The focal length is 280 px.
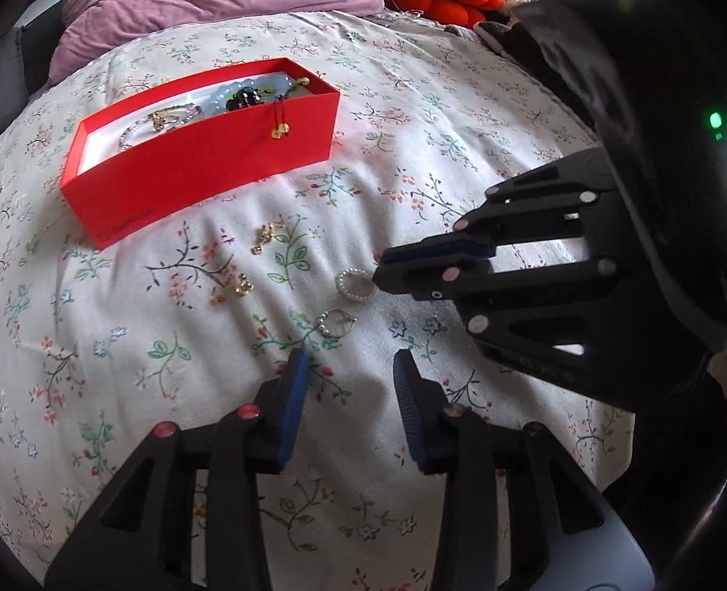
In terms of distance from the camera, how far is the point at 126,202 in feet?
0.37

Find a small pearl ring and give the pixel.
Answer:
(354, 284)

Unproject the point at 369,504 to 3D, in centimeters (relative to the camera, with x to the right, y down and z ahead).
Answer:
(0.4, 9.0, 9.8)

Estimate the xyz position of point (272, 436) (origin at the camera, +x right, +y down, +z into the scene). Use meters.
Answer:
(-0.025, 0.040, 0.069)

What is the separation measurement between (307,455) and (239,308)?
0.250 feet

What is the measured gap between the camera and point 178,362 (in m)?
0.11

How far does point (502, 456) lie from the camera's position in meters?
0.06

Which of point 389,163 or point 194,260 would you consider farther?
point 389,163

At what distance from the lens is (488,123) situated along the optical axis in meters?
0.27

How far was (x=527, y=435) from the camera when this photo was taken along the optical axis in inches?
2.56

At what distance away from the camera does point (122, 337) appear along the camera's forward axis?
0.342 feet

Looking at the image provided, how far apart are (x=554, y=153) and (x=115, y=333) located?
1.489ft

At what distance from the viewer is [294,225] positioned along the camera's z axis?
0.512ft

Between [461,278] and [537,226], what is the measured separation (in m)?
0.04

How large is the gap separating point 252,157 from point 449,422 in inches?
6.76

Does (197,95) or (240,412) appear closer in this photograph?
(240,412)

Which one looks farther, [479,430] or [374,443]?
[374,443]

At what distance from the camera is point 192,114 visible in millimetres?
139

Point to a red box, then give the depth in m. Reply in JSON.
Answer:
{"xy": [199, 150], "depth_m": 0.123}
